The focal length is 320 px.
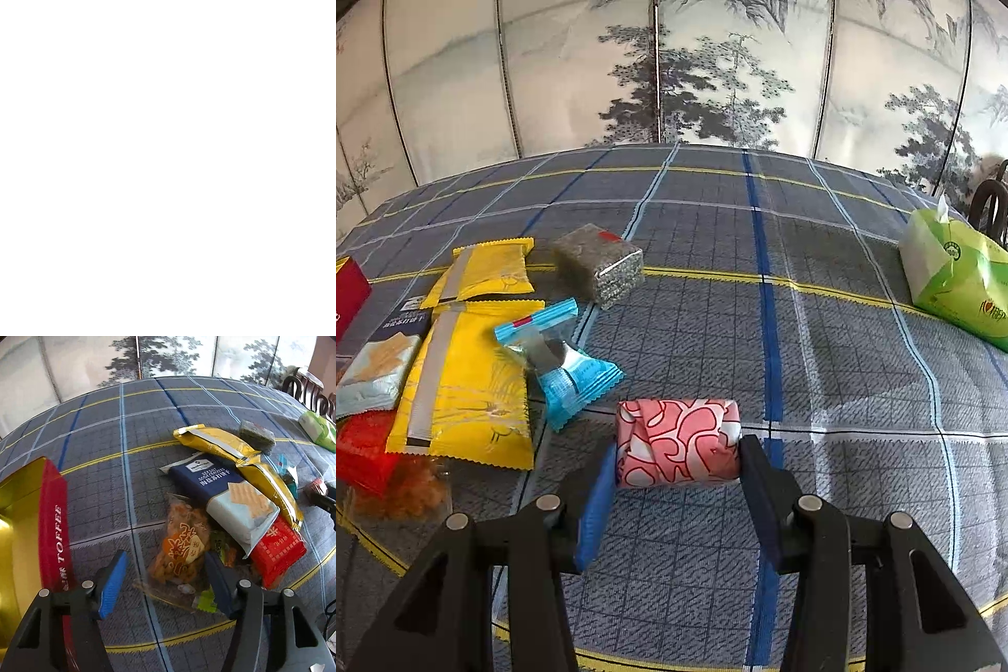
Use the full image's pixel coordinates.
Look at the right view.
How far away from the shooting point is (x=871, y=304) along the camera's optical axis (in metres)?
0.191

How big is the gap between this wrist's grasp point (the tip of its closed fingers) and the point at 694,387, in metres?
0.032

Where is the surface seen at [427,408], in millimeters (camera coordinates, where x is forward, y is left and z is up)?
(108, 109, -30)

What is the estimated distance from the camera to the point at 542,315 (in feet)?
0.488

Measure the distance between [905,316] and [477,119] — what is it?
1.243 m

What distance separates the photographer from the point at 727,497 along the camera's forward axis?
114mm

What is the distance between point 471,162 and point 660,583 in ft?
4.219

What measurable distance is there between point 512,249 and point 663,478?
0.638ft

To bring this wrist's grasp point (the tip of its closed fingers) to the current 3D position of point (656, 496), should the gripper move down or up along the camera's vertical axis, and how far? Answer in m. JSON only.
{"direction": "down", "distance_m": 0.019}

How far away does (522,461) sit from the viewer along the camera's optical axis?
0.120 metres

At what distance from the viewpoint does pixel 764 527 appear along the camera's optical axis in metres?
0.071

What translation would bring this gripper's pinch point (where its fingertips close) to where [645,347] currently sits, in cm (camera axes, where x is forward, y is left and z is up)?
(4.1, 1.7, 3.9)

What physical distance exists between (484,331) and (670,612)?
155 millimetres

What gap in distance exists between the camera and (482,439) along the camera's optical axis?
114mm

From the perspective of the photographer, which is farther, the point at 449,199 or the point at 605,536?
the point at 449,199

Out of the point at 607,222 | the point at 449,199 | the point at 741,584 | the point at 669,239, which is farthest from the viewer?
the point at 449,199

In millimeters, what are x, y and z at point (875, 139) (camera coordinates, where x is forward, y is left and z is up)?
(718, -641, 648)

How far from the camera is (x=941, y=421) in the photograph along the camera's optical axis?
126 millimetres

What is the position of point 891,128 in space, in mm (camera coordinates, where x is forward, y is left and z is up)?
(666, -690, 684)

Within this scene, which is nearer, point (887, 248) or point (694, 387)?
point (694, 387)

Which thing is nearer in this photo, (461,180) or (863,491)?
(863,491)

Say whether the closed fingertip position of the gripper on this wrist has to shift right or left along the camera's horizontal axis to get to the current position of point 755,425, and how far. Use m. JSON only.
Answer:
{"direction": "right", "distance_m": 0.034}

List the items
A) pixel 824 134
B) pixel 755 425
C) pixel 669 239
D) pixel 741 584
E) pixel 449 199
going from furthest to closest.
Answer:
pixel 824 134 > pixel 449 199 > pixel 669 239 > pixel 755 425 > pixel 741 584

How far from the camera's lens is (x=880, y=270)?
0.219 meters

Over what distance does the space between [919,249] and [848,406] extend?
0.160 metres

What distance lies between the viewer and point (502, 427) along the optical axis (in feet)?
0.397

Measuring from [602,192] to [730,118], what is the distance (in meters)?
0.701
